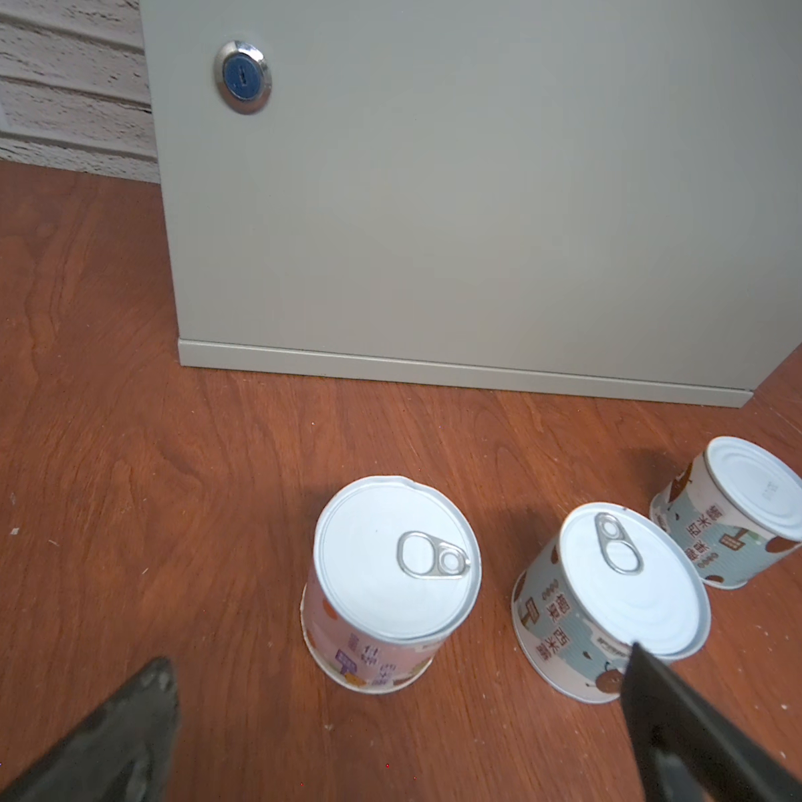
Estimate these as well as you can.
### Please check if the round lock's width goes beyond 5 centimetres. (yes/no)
No.

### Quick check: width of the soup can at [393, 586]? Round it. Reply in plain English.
Around 7 centimetres, I'd say.

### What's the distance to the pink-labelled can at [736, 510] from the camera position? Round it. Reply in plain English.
Roughly 27 centimetres from the viewpoint.

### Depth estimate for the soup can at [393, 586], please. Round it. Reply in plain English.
Roughly 19 centimetres from the viewpoint.

